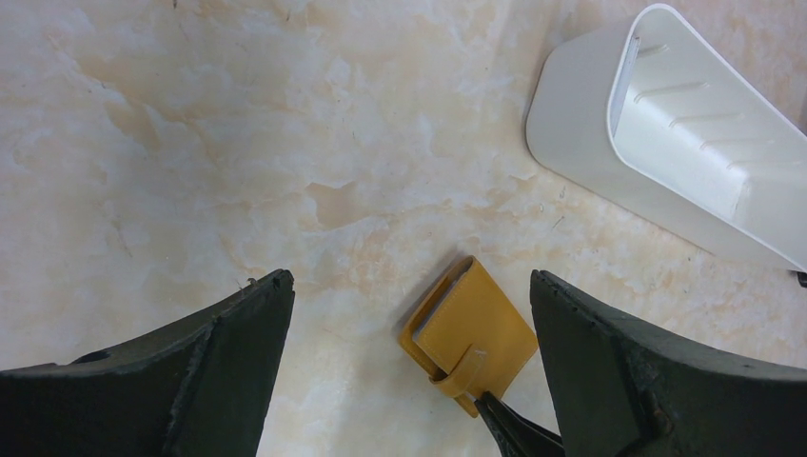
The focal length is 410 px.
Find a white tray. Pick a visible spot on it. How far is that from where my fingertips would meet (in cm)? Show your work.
Where the fingertips would meet: at (410, 282), depth ≈ 14.9 cm
White tray: at (590, 143), depth ≈ 25.4 cm
Forward = object depth − fingertip depth = 25.4 − 14.9 = 10.5 cm
Right of the fingertips ≈ 11.2 cm
Down from the fingertips ≈ -7.2 cm
Total distance = √(forward² + right² + down²) = √(10.5² + 11.2² + (-7.2)²) = 17.0 cm
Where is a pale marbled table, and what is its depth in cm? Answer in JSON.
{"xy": [190, 114], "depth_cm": 21.6}
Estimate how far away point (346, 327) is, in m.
0.268
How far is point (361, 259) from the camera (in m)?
0.267
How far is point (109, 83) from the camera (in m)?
0.200
